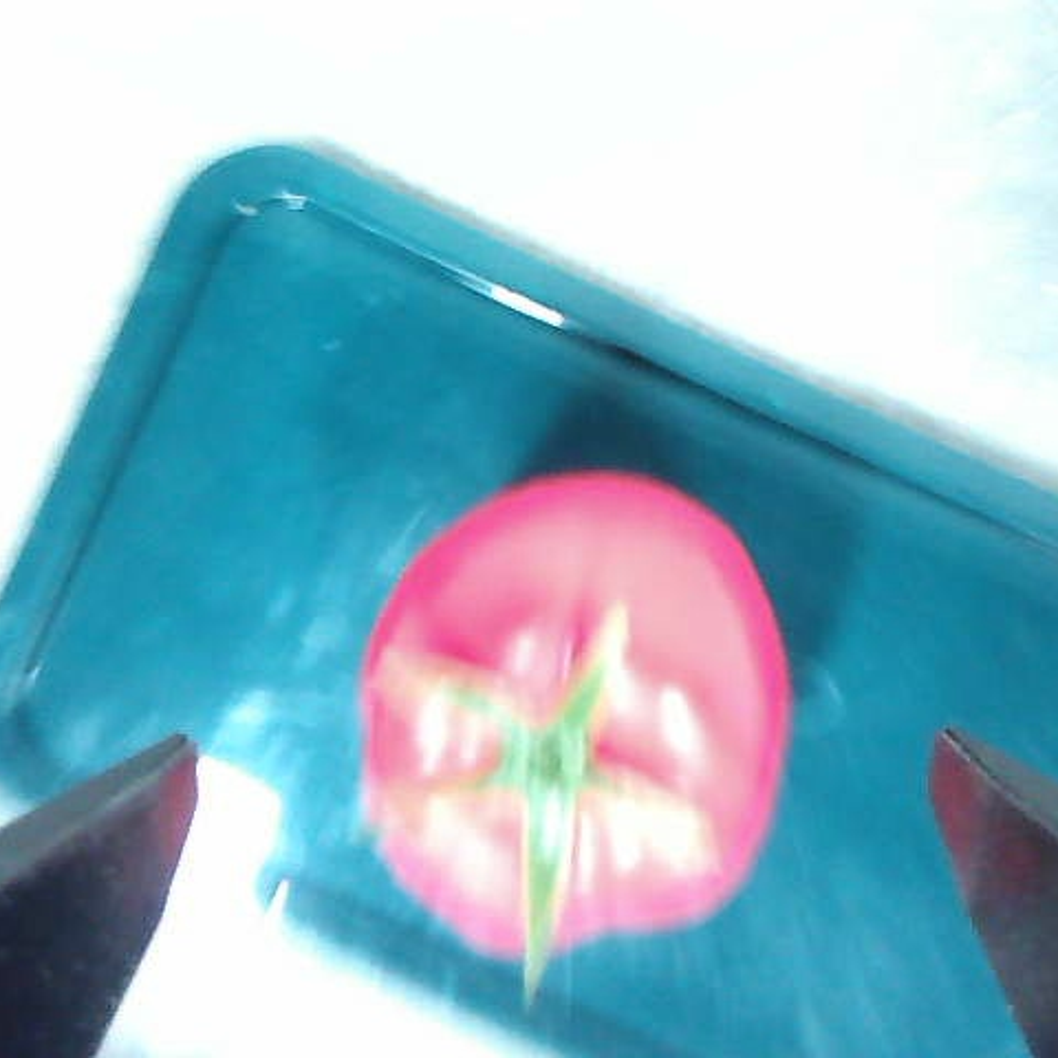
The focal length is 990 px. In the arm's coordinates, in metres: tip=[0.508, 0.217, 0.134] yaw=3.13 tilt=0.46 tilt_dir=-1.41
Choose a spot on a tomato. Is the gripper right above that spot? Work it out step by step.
Tomato: pixel (578, 693)
Spot straight below the gripper: (583, 737)
Error right in the picture ≈ -0.001 m
Error up in the picture ≈ 0.006 m
Picture right, in the arm's axes = (cos(yaw), sin(yaw)) = (cos(3.13), sin(3.13)) = (-1.000, 0.012)
Picture up, in the arm's axes = (-sin(yaw), cos(yaw)) = (-0.012, -1.000)
Move = error right × picture right + error up × picture up = -0.001 × (-1.000, 0.012) + 0.006 × (-0.012, -1.000) = (0.001, -0.006) m
Target = tip + move = (0.508, 0.217) + (0.001, -0.006) = (0.509, 0.211) m
Distance to move = √(0.001² + (-0.006)²) = 0.006 m
Lined up (within 0.02 m)? 0.006 < 0.02, so yes
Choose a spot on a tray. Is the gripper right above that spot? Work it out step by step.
Tray: pixel (338, 364)
Spot straight below the gripper: (583, 737)
Error right in the picture ≈ -0.058 m
Error up in the picture ≈ 0.071 m
Picture right, in the arm's axes = (cos(yaw), sin(yaw)) = (cos(3.13), sin(3.13)) = (-1.000, 0.012)
Picture up, in the arm's axes = (-sin(yaw), cos(yaw)) = (-0.012, -1.000)
Move = error right × picture right + error up × picture up = -0.058 × (-1.000, 0.012) + 0.071 × (-0.012, -1.000) = (0.057, -0.072) m
Target = tip + move = (0.508, 0.217) + (0.057, -0.072) = (0.565, 0.145) m
Distance to move = √(0.057² + (-0.072)²) = 0.092 m
Lined up (within 0.02 m)? 0.092 ≥ 0.02, so no
